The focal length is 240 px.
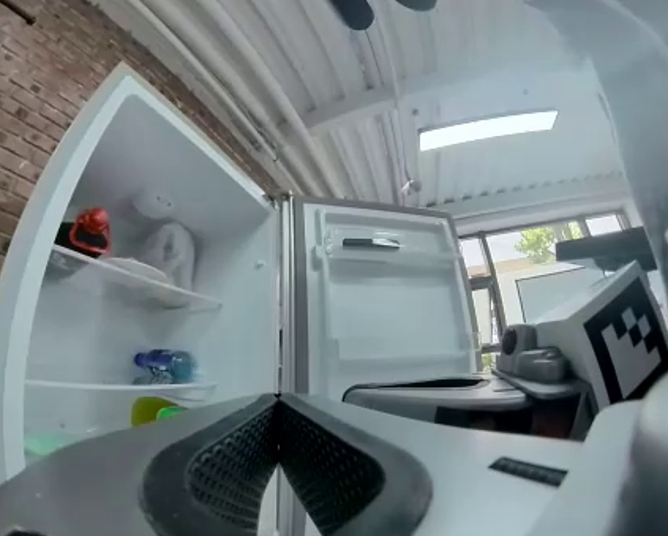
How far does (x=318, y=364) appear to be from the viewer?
1.465ft

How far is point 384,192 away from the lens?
2818 mm

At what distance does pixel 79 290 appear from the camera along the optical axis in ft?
1.24

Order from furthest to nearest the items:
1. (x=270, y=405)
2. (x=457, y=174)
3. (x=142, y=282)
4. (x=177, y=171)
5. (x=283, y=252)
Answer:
(x=457, y=174)
(x=283, y=252)
(x=177, y=171)
(x=142, y=282)
(x=270, y=405)

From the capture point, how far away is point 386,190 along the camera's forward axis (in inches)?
109.90

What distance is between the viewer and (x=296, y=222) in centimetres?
55.8

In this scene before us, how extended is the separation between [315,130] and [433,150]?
1.26 metres

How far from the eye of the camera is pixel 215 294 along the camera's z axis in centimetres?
55.8

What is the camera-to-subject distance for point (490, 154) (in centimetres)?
231.3

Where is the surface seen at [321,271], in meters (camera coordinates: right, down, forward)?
(-0.027, 0.007, 0.513)

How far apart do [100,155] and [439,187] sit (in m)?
3.13

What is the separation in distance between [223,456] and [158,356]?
57.9 cm

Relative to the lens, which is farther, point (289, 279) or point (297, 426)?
point (289, 279)

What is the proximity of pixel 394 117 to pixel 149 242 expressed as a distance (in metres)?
2.09

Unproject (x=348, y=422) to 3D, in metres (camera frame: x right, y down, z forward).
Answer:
(0.007, 0.056, 0.078)

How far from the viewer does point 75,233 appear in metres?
0.21

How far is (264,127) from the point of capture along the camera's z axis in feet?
4.73

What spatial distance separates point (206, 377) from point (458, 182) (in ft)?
10.33

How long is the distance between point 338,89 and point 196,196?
1.67 m

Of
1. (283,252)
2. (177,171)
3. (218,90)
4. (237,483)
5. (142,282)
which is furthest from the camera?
(218,90)

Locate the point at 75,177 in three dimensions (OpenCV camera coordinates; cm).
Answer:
(-26.8, -10.4, 15.3)

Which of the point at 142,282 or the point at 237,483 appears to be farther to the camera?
the point at 142,282
